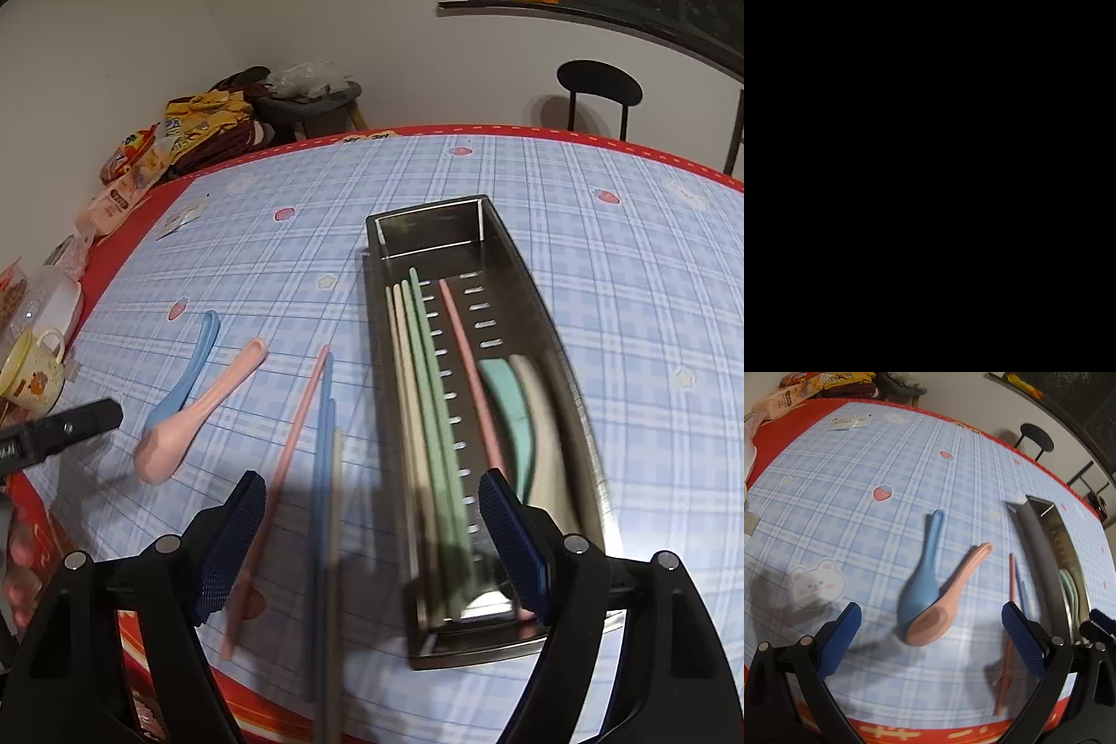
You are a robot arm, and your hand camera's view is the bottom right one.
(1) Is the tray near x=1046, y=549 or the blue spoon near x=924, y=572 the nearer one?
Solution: The blue spoon
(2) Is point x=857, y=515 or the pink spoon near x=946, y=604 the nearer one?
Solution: The pink spoon near x=946, y=604
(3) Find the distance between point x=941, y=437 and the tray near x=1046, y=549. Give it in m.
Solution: 0.308 metres
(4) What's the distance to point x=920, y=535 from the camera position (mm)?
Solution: 210 millimetres
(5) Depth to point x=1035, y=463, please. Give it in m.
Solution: 0.431 metres
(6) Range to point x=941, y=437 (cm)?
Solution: 31.9 centimetres
